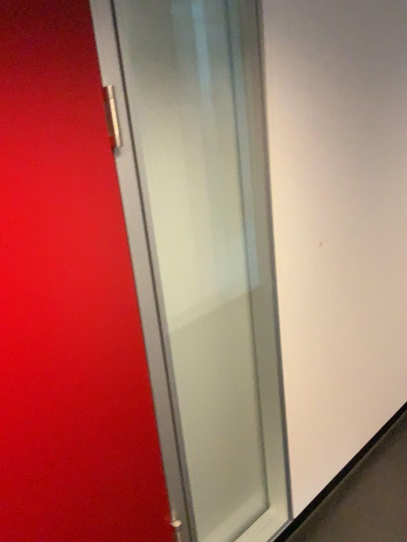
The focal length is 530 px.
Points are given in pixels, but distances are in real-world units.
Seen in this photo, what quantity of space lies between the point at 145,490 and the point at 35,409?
44 centimetres

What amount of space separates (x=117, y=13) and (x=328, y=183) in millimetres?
929

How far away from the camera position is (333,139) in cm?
172

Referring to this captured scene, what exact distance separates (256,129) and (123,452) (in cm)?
93

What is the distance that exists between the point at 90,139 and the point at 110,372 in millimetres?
522

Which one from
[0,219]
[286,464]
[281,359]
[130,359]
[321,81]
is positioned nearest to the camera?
[0,219]

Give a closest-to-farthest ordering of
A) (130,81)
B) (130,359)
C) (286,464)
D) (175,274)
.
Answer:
(130,81), (130,359), (175,274), (286,464)

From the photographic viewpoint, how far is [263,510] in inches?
75.4

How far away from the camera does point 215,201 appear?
60.2 inches

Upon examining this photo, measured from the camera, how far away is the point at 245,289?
1.68m

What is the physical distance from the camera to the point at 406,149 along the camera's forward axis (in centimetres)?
208

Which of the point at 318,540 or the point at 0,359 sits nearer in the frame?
the point at 0,359

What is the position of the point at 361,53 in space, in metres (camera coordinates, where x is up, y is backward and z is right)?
(0.72, -1.75, 0.52)

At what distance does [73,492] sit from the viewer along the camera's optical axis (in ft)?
3.93

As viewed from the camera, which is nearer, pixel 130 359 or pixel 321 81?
pixel 130 359

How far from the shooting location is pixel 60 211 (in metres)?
1.06

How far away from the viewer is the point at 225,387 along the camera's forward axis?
67.7 inches

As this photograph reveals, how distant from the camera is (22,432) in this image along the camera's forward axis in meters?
1.08

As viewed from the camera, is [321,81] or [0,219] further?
[321,81]

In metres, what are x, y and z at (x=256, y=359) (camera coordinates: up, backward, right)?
(-0.29, -1.74, 0.17)

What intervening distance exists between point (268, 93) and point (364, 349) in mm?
1158

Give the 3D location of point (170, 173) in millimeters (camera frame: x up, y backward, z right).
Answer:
(254, -1383, -86)

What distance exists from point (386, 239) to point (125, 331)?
1.29 meters
